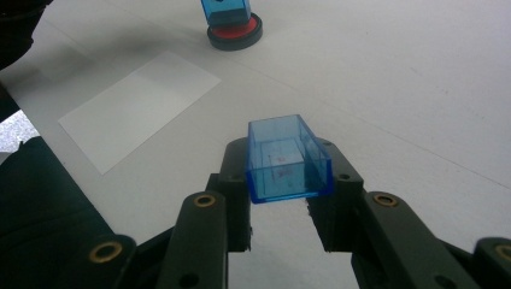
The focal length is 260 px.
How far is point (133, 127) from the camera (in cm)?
25.9
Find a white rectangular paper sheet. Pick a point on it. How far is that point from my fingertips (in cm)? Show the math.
Where the fingertips would meet: pixel (275, 159), depth ≈ 11.2 cm
White rectangular paper sheet: pixel (117, 119), depth ≈ 26.9 cm
Forward = object depth − fingertip depth = 26.9 − 11.2 = 15.7 cm
Right of the fingertips ≈ -15.0 cm
Down from the fingertips ≈ -3.1 cm
Total distance = √(forward² + right² + down²) = √(15.7² + (-15.0)² + (-3.1)²) = 21.9 cm
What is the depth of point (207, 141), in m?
0.24
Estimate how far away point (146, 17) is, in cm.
39.2
